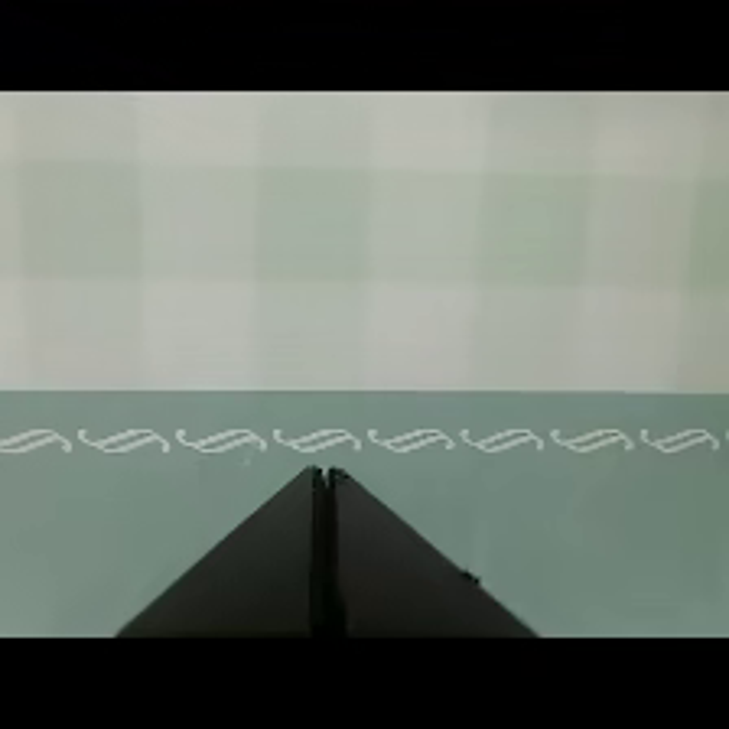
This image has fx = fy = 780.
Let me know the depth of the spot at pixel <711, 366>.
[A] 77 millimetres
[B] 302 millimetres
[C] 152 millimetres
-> B
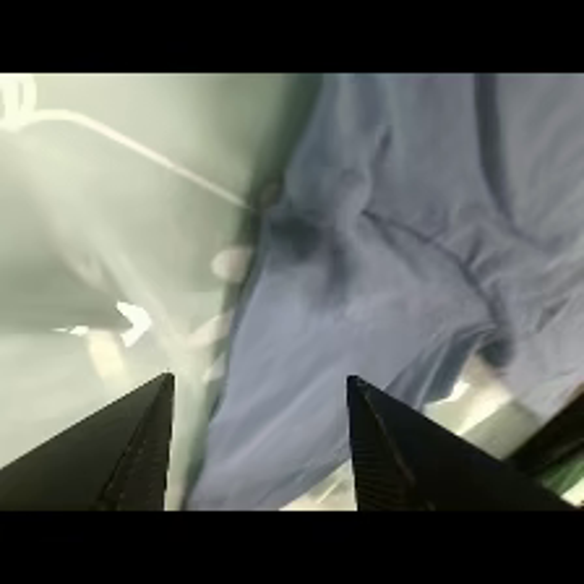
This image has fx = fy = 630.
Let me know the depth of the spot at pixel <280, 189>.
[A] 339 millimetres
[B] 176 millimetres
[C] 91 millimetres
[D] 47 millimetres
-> B
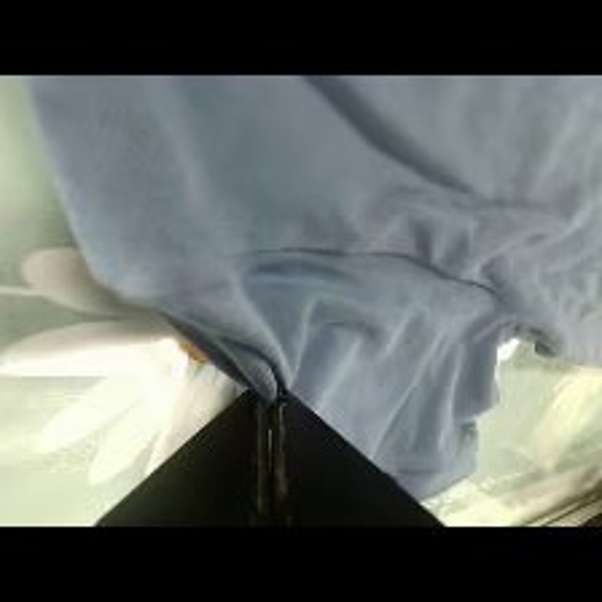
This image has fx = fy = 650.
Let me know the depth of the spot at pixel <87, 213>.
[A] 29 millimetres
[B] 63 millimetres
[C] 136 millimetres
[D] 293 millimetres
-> C
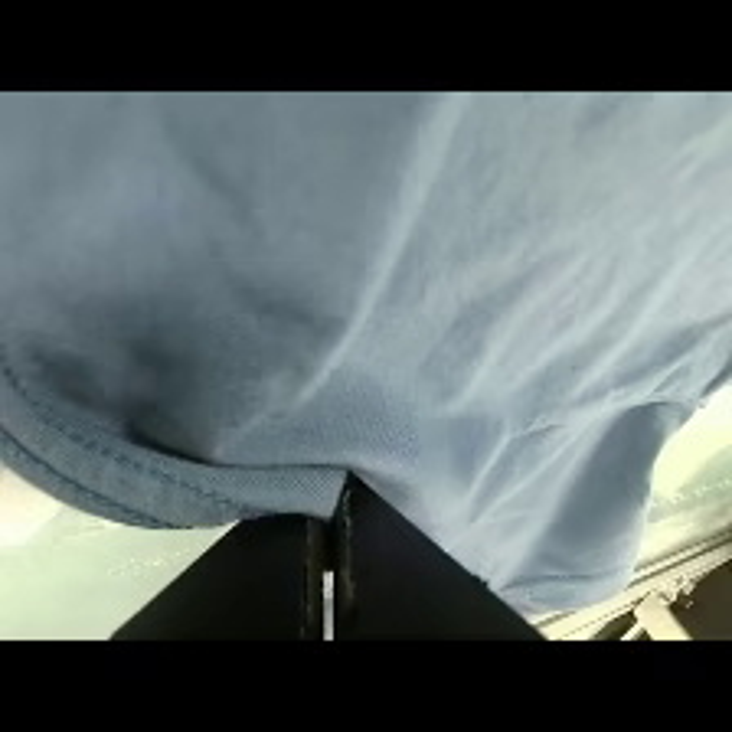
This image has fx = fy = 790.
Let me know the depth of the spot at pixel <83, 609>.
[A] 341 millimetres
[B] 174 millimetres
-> B
